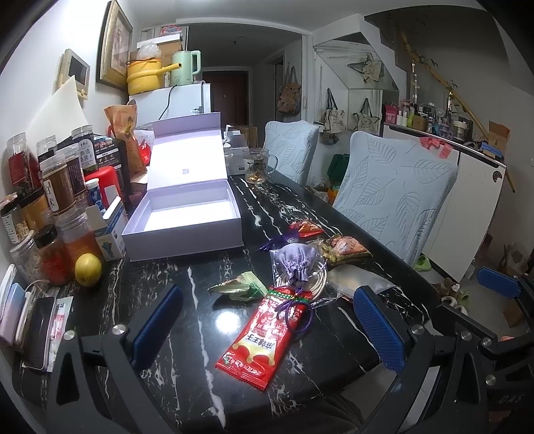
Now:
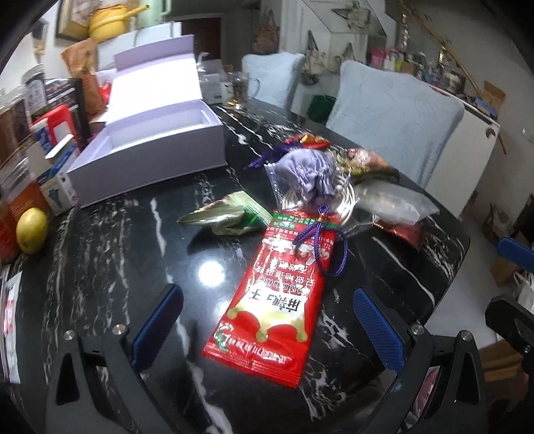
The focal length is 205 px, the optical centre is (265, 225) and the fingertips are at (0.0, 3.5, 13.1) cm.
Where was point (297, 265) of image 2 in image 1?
[276, 323]
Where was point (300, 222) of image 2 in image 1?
[283, 297]
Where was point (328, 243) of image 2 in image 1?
[298, 311]
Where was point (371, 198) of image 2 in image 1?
[339, 280]
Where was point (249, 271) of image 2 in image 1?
[248, 324]
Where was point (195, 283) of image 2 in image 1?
[215, 328]
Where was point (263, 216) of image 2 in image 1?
[262, 290]
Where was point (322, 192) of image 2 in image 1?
[300, 279]
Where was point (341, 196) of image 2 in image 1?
[317, 279]
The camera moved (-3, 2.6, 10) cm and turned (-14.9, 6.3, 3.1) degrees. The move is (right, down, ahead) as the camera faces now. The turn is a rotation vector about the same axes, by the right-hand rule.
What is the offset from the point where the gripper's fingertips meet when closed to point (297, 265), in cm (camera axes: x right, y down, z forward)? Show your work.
In image 1: (276, 323)
Lens distortion: small
Without the rotation = (276, 323) rotated by (14.9, -6.3, -3.1) degrees = (257, 263)
Disparity in x = 257 − 297 = -40 px
Pixels from centre = 257 − 265 = -8 px
Depth = (focal length × move right − pixels from centre × move ahead) / disparity = (205 × (-3) − (-8) × 10) / (-40) = (-615 − (-80)) / (-40) = -535 / (-40) = 13.4 cm
Right of the camera = (x − centre x) × depth / focal length = (297 − 265) × 13.4 / 205 = 2.1 cm
Down from the camera = (y − centre y) × depth / focal length = (265 − 225) × 13.4 / 205 = 2.6 cm
From the fingertips = (right, down, depth) − fingertips = (2.1, 2.6, 13.4) − (0.0, 3.5, 13.1) = (2.1, -0.9, 0.3) cm
Is that point where the fingertips would close? maybe
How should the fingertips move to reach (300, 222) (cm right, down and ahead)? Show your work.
In image 1: (283, 297)
Lens distortion: small
Without the rotation = (283, 297) rotated by (14.9, -6.3, -3.1) degrees = (262, 240)
Disparity in x = 262 − 300 = -38 px
Pixels from centre = 262 − 265 = -3 px
Depth = (focal length × move right − pixels from centre × move ahead) / disparity = (205 × (-3) − (-3) × 10) / (-38) = (-615 − (-30)) / (-38) = -585 / (-38) = 15.4 cm
Right of the camera = (x − centre x) × depth / focal length = (300 − 265) × 15.4 / 205 = 2.6 cm
Down from the camera = (y − centre y) × depth / focal length = (222 − 225) × 15.4 / 205 = -0.2 cm
From the fingertips = (right, down, depth) − fingertips = (2.6, -0.2, 15.4) − (0.0, 3.5, 13.1) = (2.6, -3.7, 2.3) cm
Is that point where the fingertips would close? no
